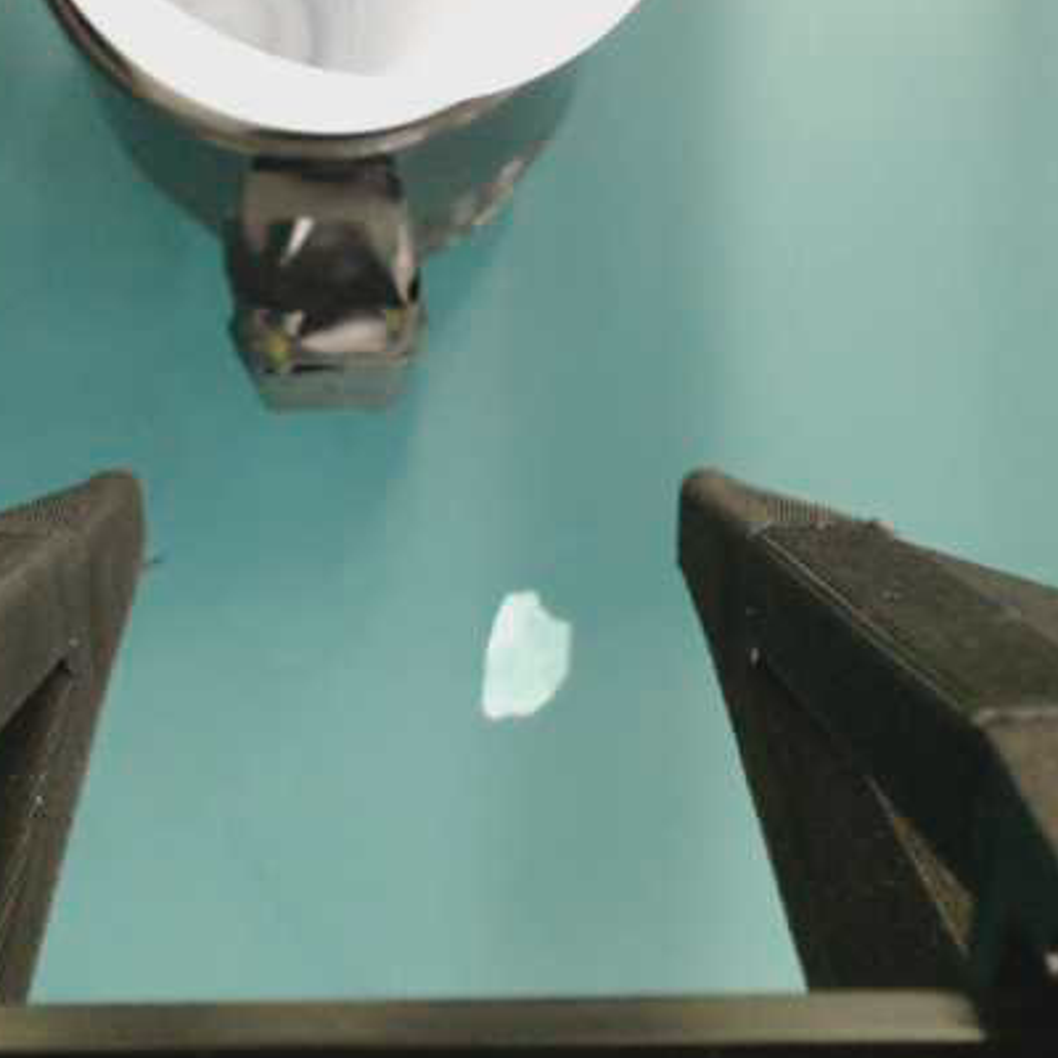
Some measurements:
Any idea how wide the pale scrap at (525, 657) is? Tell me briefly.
The pale scrap at (525, 657) is roughly 0.5in across.

